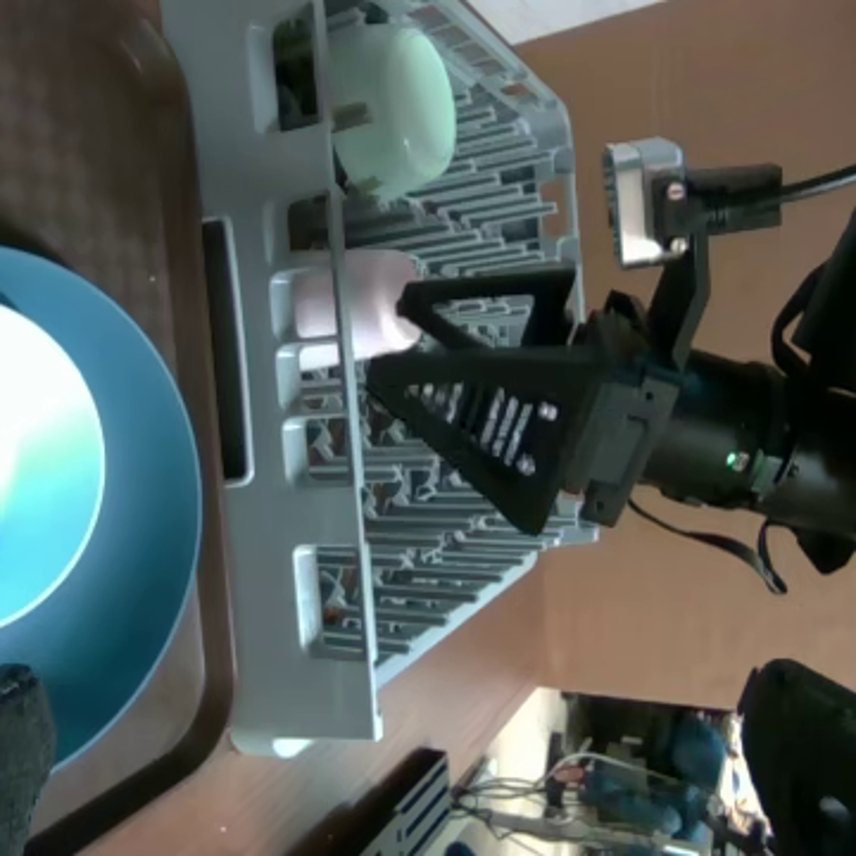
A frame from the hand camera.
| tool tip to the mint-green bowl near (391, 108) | 17.7 in |
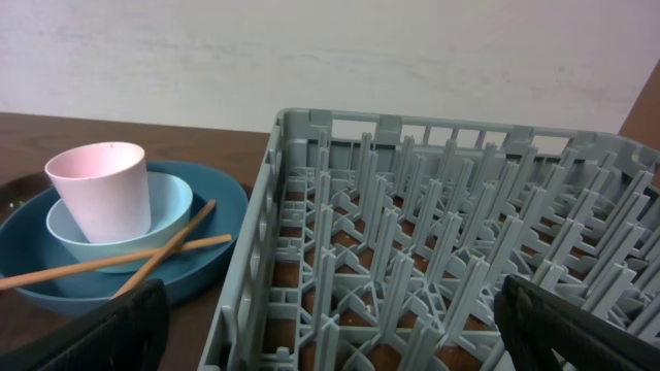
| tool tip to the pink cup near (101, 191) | 10.5 in |
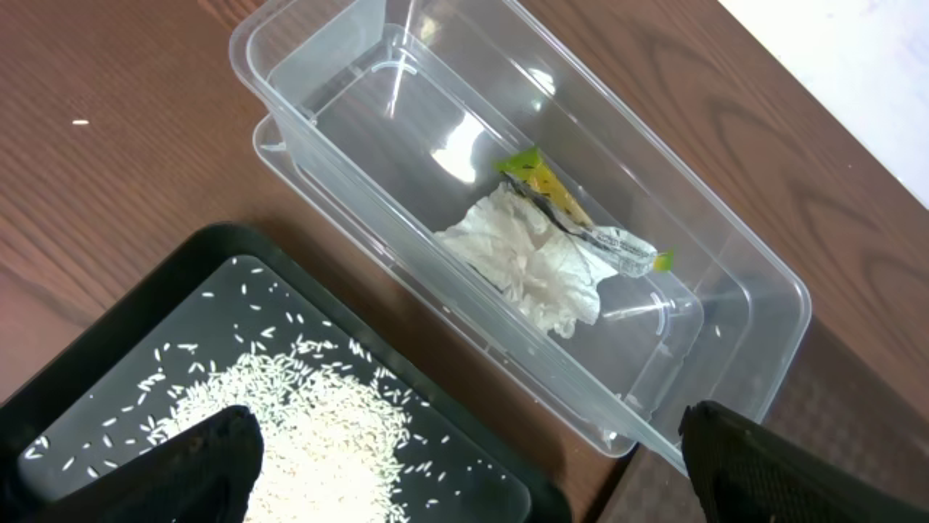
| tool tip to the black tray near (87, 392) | 10.3 in |
